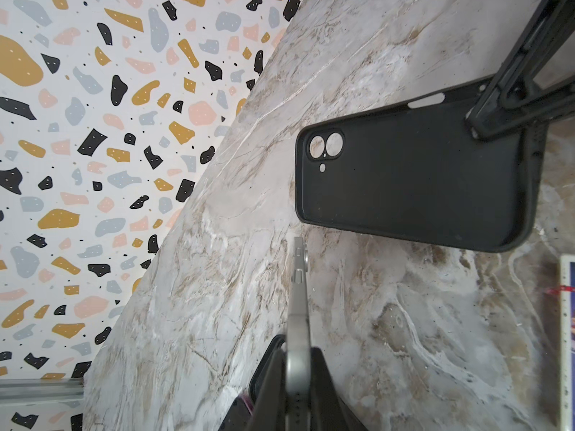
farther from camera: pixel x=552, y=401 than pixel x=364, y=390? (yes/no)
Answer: No
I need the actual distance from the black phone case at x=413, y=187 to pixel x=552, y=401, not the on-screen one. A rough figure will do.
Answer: The black phone case at x=413, y=187 and pixel x=552, y=401 are 0.14 m apart.
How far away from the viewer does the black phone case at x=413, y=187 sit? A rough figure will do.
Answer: The camera is separated from the black phone case at x=413, y=187 by 0.14 m.
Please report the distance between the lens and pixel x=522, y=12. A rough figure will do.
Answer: The depth at pixel x=522, y=12 is 0.23 m.
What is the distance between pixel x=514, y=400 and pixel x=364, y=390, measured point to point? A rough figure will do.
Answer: The direct distance between pixel x=514, y=400 and pixel x=364, y=390 works out to 0.10 m.
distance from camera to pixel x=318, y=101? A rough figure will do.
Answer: The camera sees pixel x=318, y=101 at a depth of 0.39 m.
